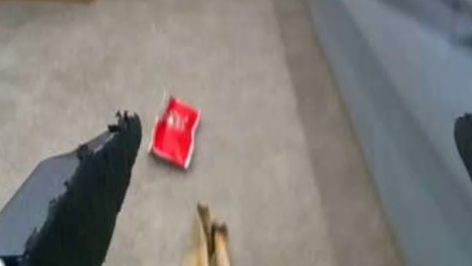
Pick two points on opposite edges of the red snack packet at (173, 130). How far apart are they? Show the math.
True size ≈ 8.5 cm
Opposite edges: (154, 125), (194, 137)
Apparent size = √((194 - 154)² + (137 - 125)²) = 42 px
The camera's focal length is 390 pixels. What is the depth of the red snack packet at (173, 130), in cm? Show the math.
Distance = focal length × true size / apparent size = 390 × 8.5 / 42 = 78.9 cm
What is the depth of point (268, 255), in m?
0.607
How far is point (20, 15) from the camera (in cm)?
124.7
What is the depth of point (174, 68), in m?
1.054
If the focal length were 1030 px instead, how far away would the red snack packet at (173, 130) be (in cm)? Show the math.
Distance = focal length × true size / apparent size = 1030 × 8.5 / 42 = 208.5 cm
